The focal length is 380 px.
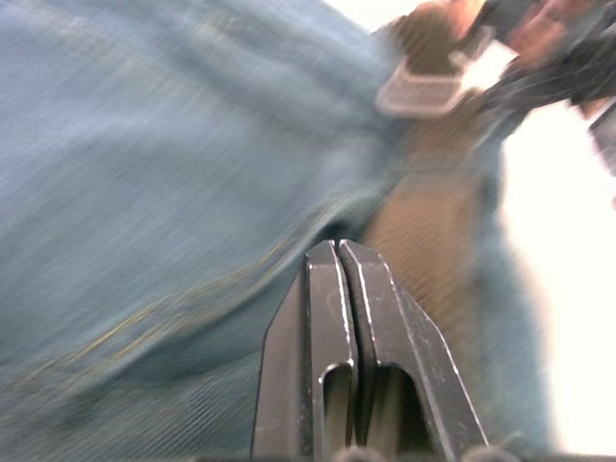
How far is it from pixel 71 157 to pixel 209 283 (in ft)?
0.190

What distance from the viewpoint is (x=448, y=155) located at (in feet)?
0.556

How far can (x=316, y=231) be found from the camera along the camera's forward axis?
13.5 centimetres

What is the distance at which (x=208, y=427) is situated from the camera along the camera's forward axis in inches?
3.54

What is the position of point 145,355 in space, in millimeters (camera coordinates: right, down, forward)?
(-40, 31, 93)

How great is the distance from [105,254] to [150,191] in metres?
0.025

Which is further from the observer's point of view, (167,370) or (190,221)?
(190,221)

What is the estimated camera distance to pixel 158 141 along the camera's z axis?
0.434 feet

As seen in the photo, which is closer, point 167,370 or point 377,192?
point 167,370

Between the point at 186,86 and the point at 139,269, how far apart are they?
0.092 m

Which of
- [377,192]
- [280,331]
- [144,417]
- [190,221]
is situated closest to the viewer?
[280,331]

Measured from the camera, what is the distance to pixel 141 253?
0.108 metres

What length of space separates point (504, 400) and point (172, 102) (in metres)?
0.162

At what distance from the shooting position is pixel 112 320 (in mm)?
95

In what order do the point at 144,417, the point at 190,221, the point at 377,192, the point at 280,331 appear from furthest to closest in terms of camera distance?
1. the point at 377,192
2. the point at 190,221
3. the point at 144,417
4. the point at 280,331

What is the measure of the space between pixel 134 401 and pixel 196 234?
5.1 centimetres

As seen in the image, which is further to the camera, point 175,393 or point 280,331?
point 175,393

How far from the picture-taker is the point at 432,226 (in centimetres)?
14.2

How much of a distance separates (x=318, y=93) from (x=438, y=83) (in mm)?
59

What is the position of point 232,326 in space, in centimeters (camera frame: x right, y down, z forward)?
(-2.1, 2.7, 10.7)

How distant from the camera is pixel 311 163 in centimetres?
16.7

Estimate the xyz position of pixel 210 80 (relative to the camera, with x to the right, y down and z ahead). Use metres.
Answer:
(-0.044, -0.067, 0.171)

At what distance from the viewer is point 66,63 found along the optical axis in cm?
13.6
